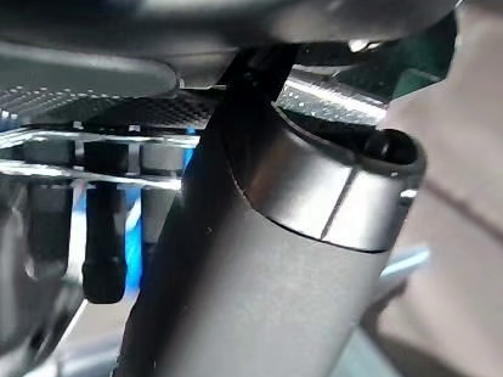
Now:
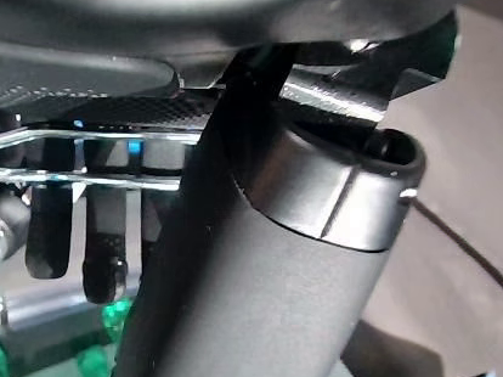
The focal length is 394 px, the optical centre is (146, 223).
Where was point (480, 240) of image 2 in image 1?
out of view
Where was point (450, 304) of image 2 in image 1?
out of view
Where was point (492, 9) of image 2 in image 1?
out of view
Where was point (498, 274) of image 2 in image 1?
out of view
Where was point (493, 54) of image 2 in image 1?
out of view
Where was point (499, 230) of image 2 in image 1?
out of view
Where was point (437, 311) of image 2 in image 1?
out of view
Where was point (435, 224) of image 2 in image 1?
out of view
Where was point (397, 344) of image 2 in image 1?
out of view
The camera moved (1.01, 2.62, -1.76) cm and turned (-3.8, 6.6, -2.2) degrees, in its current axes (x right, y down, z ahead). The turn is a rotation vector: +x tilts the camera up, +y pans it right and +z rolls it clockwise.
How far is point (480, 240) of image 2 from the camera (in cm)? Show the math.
In image 1: out of view, so can't triangulate
Estimated depth ~ 89.1 cm
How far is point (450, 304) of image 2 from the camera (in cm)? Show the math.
In image 1: out of view, so can't triangulate
Estimated depth ~ 97.4 cm
